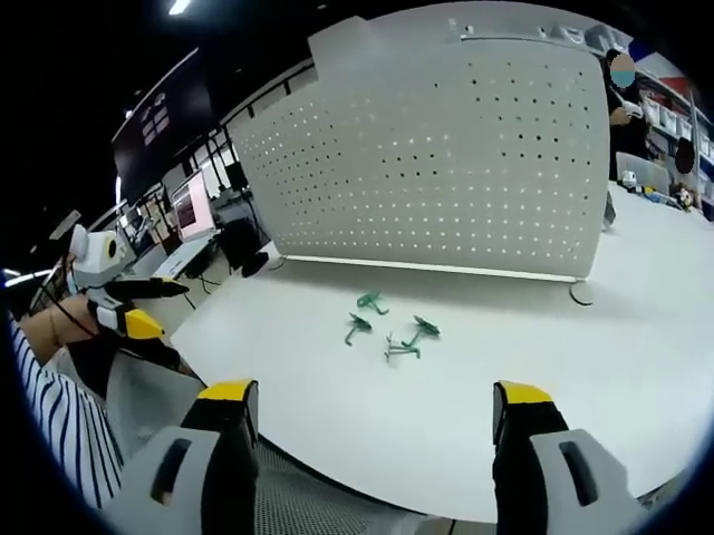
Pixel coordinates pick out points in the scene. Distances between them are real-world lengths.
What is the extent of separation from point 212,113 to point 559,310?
92.3 centimetres

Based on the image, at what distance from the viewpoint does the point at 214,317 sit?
0.481m

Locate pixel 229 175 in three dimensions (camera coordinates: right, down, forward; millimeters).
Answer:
(-1716, -1195, 2302)

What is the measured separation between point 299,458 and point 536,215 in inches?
17.50

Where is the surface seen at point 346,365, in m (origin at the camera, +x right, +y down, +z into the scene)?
(-0.033, 0.124, 0.303)

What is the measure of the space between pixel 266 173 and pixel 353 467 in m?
0.552

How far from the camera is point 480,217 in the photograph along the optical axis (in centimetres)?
32.4

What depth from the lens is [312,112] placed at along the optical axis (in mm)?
323

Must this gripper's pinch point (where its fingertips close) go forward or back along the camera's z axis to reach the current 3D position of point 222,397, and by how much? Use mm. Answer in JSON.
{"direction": "back", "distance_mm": 52}

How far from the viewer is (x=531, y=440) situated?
47 mm

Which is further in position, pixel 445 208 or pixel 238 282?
pixel 238 282

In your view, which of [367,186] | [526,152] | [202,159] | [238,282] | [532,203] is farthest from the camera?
[202,159]

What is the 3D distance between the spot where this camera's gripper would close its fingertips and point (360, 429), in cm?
15.4

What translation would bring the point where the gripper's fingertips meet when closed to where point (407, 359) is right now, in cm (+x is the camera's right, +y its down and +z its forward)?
(3.6, 5.5, 16.0)

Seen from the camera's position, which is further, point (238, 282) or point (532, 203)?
point (238, 282)

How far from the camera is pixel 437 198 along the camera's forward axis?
33.8cm

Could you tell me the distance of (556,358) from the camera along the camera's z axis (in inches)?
8.46

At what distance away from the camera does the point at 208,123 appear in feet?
1.502

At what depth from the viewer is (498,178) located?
0.274 meters

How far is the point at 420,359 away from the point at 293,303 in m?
0.274

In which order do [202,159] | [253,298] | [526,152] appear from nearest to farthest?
[526,152] < [253,298] < [202,159]

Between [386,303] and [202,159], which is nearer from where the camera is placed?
[386,303]

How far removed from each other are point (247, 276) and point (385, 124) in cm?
53.2

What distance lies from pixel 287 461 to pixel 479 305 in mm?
342

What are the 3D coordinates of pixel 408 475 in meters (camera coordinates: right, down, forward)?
(0.037, 0.199, 0.167)

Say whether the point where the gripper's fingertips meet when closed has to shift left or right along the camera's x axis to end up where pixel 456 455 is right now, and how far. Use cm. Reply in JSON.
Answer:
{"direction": "right", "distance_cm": 7.4}

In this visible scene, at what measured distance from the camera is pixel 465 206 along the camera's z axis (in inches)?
12.76
